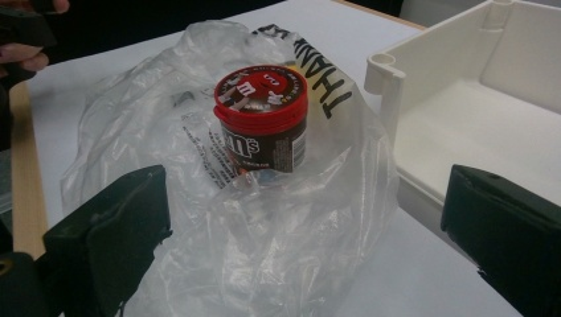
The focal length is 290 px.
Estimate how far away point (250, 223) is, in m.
0.17
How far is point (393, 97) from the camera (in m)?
0.20
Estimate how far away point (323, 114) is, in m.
0.23
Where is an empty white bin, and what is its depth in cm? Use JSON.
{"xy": [465, 99], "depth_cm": 29.4}
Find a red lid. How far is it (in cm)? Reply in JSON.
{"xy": [262, 119], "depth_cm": 17.6}
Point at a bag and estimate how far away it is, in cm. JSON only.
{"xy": [265, 231], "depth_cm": 16.8}
